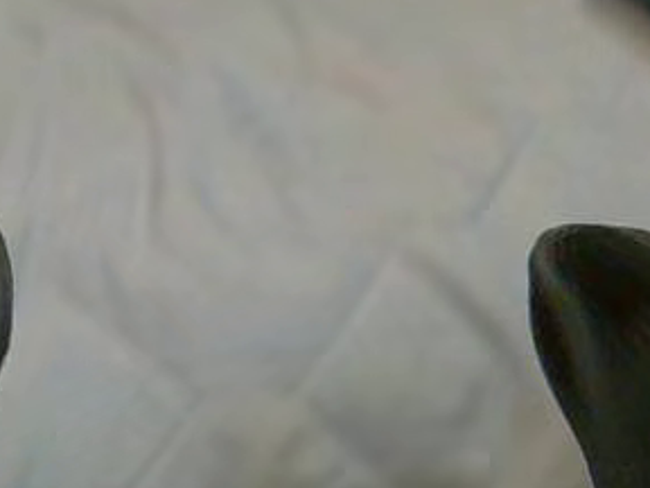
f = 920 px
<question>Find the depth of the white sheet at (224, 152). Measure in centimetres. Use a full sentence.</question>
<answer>In camera coordinates, the white sheet at (224, 152) has a depth of 42.6 centimetres.</answer>
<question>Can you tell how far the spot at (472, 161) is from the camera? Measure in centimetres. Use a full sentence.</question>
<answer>Seen from the camera, the spot at (472, 161) lies at a depth of 43.6 centimetres.</answer>
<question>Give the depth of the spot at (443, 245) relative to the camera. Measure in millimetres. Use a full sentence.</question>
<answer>The spot at (443, 245) lies at roughly 396 millimetres from the camera.</answer>
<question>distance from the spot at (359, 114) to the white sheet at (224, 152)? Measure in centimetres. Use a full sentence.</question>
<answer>distance from the spot at (359, 114) to the white sheet at (224, 152) is roughly 7.6 centimetres</answer>
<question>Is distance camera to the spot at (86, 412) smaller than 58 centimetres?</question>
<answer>yes</answer>
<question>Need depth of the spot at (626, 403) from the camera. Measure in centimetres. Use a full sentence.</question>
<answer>Measured from the camera, the spot at (626, 403) is 8.8 centimetres away.</answer>
